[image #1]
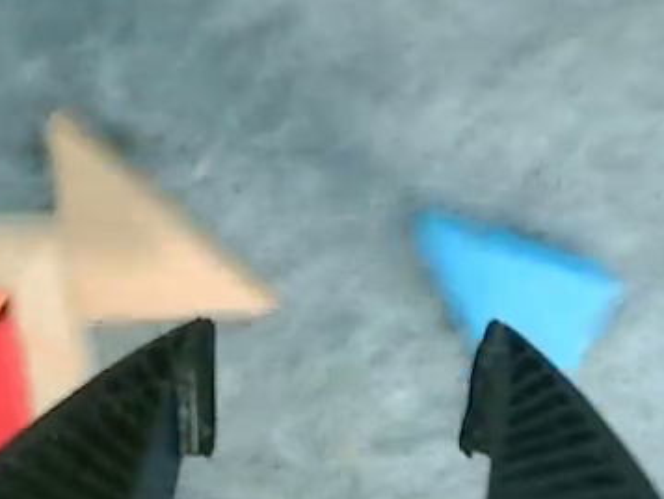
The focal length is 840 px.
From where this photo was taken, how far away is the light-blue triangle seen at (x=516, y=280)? 141 mm
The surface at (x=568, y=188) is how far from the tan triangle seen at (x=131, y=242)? 73 mm
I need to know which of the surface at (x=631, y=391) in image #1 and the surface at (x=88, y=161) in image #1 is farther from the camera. the surface at (x=631, y=391) in image #1
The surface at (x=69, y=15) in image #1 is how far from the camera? 127 mm
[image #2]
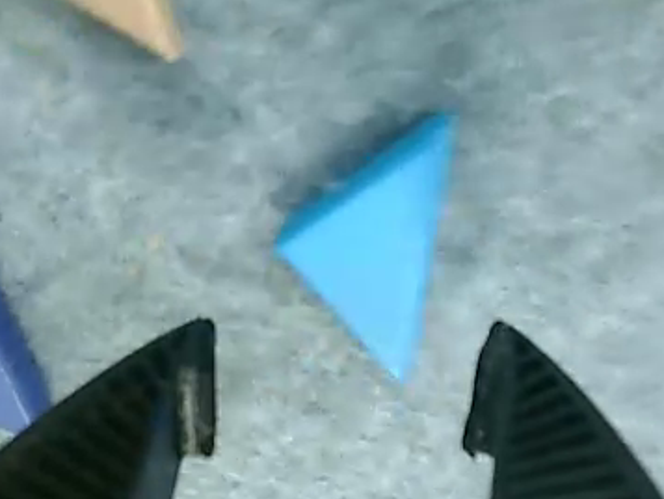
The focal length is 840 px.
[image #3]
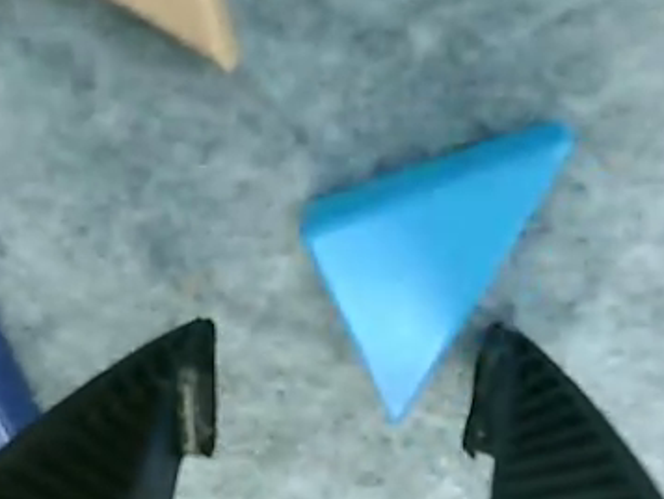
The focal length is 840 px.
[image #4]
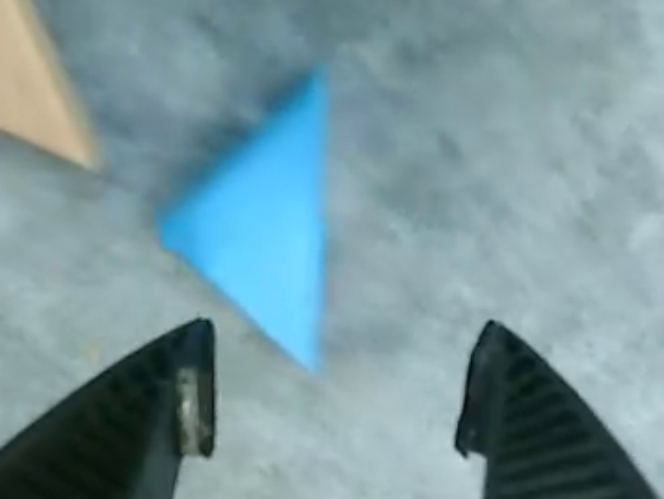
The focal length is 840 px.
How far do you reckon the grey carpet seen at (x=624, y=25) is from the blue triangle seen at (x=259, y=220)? 59 mm
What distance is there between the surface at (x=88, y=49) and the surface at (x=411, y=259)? 60 mm
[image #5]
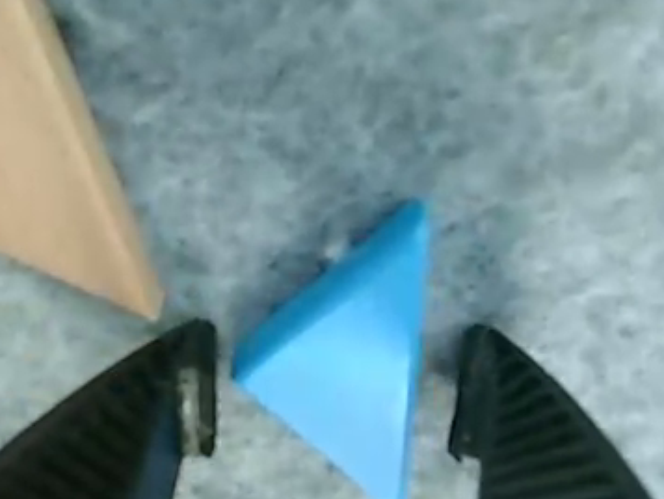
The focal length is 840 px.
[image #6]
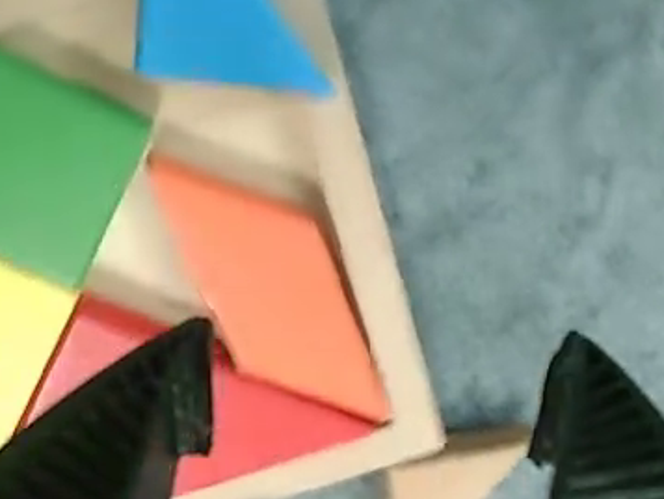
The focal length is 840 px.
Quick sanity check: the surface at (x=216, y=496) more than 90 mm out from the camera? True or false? true
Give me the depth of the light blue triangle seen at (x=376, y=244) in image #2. 134 mm
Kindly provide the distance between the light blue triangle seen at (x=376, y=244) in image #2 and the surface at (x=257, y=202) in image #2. 22 mm
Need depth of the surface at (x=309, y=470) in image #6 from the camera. 185 mm
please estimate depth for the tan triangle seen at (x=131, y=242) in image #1 134 mm
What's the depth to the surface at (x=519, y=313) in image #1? 143 mm
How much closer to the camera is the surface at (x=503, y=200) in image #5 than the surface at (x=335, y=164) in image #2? 28 mm
